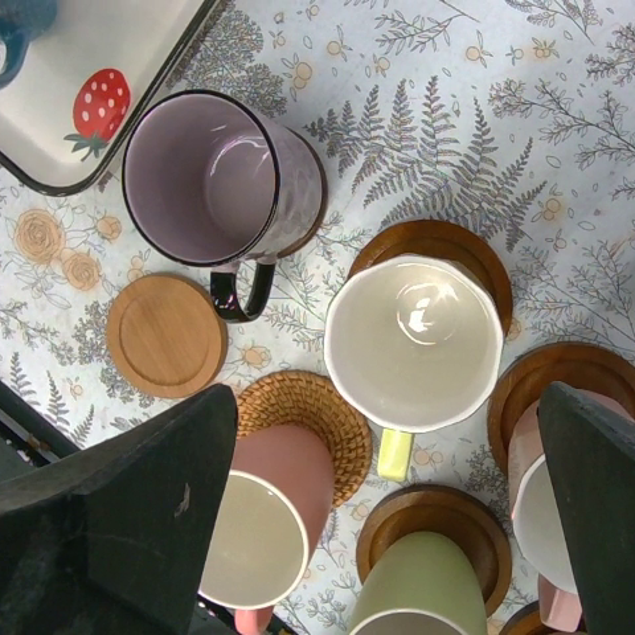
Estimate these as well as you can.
Counting only the direction the gripper points, the woven coaster at pixel column 308, row 402 is ahead of the jaw tips by 5.2 inches.
The fingertips would draw level with the pink cup at pixel column 261, row 528 after a forward move of 1.7 inches.
The TCP must translate sideways to align with the pink cup at pixel column 261, row 528, by 3.0 inches left.
The left/right displacement of the woven coaster at pixel column 308, row 402 relative to the tool tip is 2.2 inches left.
